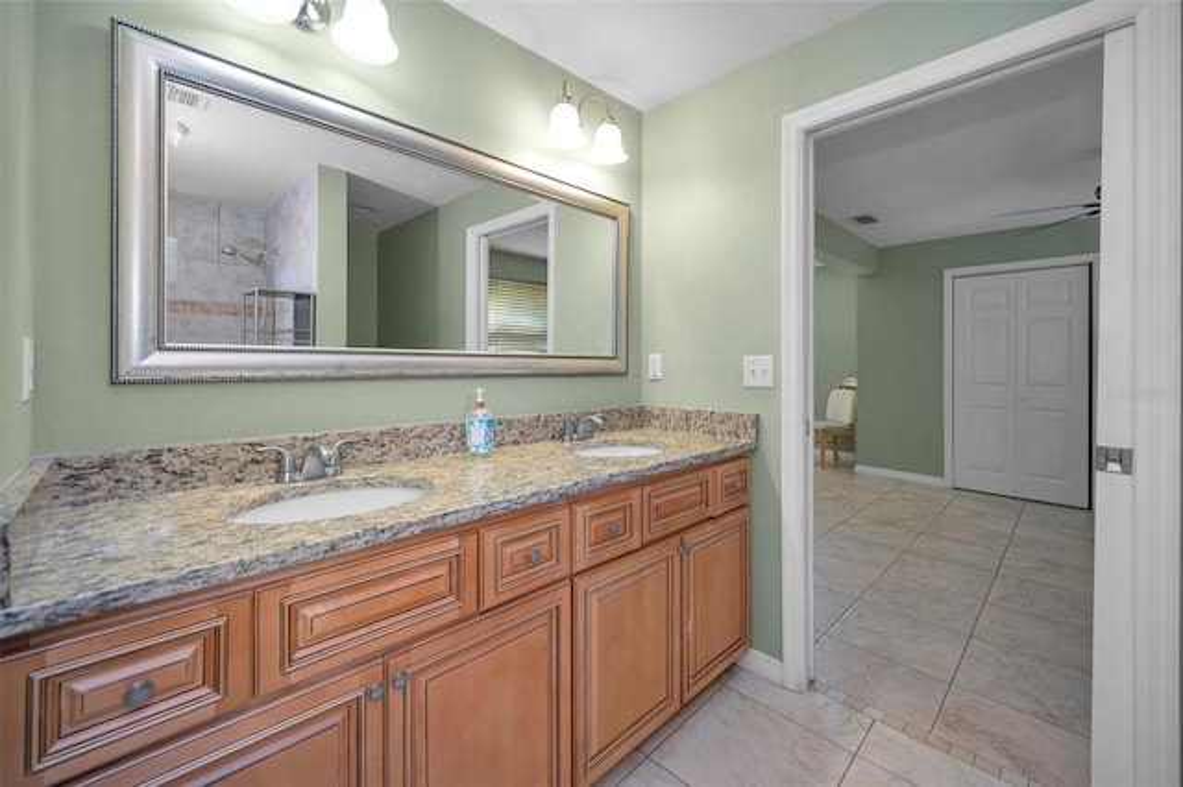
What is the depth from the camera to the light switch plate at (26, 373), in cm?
92.3
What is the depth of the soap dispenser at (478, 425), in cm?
159.2
